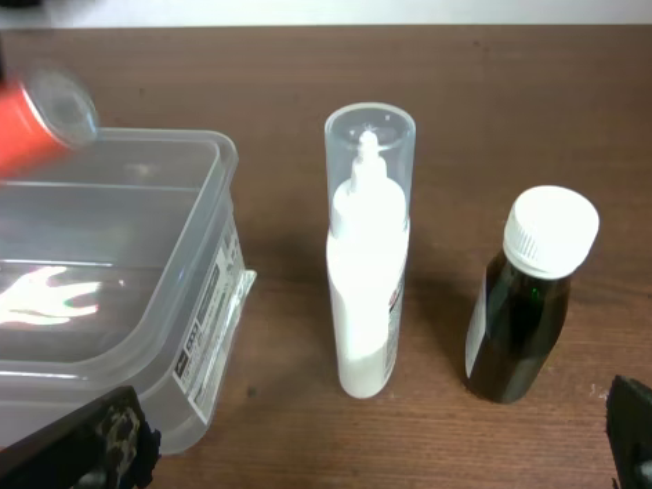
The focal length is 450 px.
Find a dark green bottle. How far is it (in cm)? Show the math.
Location: (551, 225)
Edge pixels: (486, 278), (566, 308)
Span in the image = sqrt((566 - 486)**2 + (308 - 278)**2) = 85 px
Actual span ~ 3.2 cm
Distance from the camera = focal length * actual span / span in the image = 450 * 3.2 / 85 = 16.9 cm
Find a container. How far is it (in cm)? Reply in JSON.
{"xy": [86, 281], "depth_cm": 28.6}
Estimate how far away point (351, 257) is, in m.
0.160
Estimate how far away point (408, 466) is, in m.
0.206
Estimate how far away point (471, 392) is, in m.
0.229
